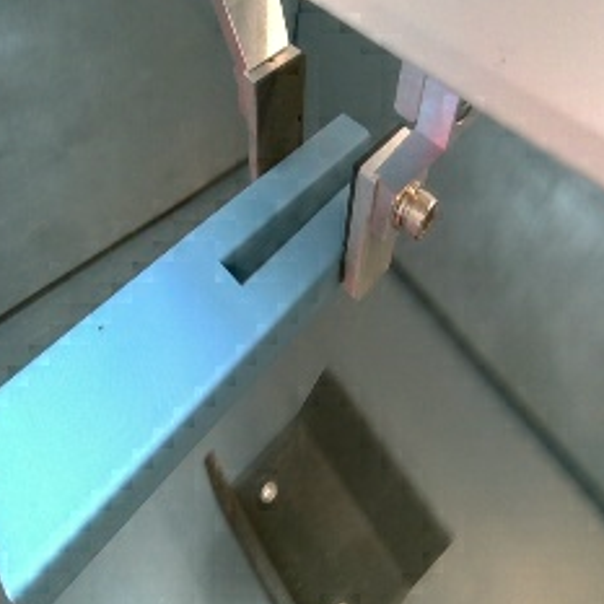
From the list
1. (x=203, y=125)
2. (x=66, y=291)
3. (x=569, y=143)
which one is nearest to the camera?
(x=569, y=143)

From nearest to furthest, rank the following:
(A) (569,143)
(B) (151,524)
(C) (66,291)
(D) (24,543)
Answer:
1. (A) (569,143)
2. (D) (24,543)
3. (B) (151,524)
4. (C) (66,291)

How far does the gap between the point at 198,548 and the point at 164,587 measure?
0.028 m

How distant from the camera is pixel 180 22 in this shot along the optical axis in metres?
0.384

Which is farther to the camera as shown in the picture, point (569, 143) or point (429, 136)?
point (429, 136)

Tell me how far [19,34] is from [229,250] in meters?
0.320

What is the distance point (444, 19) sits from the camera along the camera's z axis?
6.7cm

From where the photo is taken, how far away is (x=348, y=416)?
29.5 centimetres

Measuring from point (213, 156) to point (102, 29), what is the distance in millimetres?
127

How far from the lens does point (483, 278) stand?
35.2 cm

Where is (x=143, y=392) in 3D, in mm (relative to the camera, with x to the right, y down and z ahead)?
(-41, 17, 103)

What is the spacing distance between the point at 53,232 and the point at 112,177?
0.063m

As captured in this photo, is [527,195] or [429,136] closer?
[429,136]

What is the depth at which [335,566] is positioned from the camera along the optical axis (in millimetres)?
275

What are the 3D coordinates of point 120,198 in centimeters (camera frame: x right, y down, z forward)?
(-17.0, -7.3, 37.5)

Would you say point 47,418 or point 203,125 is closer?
point 47,418

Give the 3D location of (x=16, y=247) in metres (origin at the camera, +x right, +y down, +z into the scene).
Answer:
(-0.243, -0.035, 0.336)

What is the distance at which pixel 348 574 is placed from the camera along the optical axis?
27.3cm

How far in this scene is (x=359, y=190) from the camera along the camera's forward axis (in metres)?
0.113

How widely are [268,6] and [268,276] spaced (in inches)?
2.48

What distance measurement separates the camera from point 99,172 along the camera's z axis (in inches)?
14.29

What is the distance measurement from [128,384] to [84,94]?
12.78 inches

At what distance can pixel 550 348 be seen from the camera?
12.85 inches
